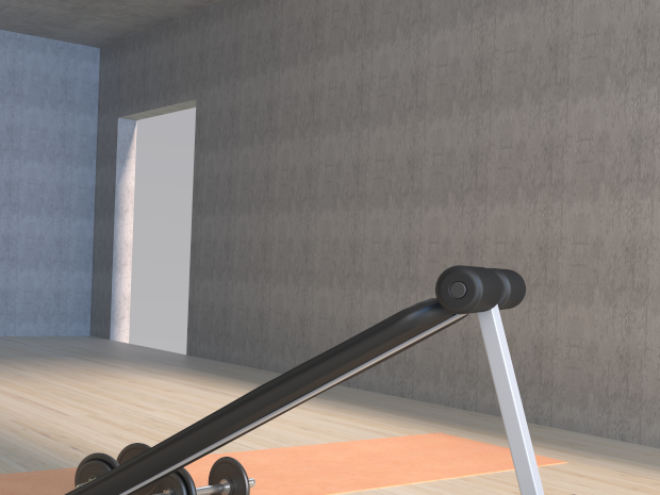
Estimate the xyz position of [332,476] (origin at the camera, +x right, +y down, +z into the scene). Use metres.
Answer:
(0.01, 0.81, 3.31)

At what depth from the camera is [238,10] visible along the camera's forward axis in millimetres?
7166

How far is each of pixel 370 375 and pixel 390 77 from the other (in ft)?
5.95

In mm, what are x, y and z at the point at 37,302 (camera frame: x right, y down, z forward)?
(-2730, 516, 8724)

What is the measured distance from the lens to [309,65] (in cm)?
643

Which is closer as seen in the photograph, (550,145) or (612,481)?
(612,481)

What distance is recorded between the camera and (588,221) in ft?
15.1

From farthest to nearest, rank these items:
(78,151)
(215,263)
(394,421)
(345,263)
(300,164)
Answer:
1. (78,151)
2. (215,263)
3. (300,164)
4. (345,263)
5. (394,421)

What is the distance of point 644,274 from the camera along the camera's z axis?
14.2ft

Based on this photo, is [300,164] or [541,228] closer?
[541,228]

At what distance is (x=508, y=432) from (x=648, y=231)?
9.40 ft

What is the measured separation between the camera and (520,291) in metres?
1.89

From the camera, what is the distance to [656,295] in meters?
4.27

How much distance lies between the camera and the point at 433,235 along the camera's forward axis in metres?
5.41

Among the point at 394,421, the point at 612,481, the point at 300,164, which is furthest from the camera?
the point at 300,164

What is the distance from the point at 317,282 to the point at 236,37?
2123mm

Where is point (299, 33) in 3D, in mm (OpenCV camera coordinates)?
(-210, -1457, 6535)

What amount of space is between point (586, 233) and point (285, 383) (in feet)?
10.4

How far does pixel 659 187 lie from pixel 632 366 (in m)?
0.82

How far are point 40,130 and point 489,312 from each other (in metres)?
7.71

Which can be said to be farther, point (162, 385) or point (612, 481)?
point (162, 385)

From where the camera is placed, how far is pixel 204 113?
7495mm

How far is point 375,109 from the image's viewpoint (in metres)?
5.87
